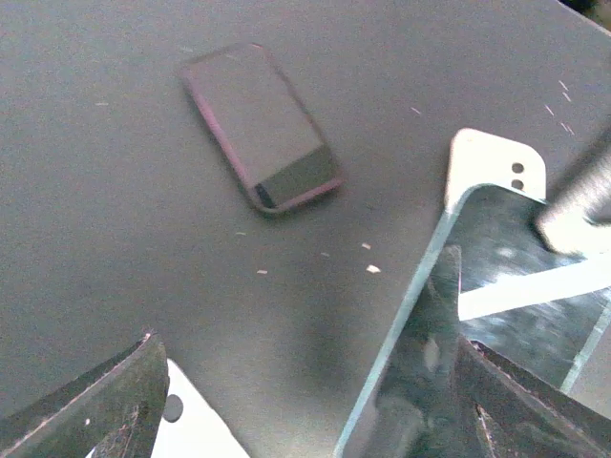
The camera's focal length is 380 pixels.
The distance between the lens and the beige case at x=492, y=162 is 31.5 centimetres.
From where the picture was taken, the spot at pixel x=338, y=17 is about 36.0 centimetres away.
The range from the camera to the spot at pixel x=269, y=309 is 25.2 centimetres.
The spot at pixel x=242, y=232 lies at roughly 26.9 centimetres from the camera.
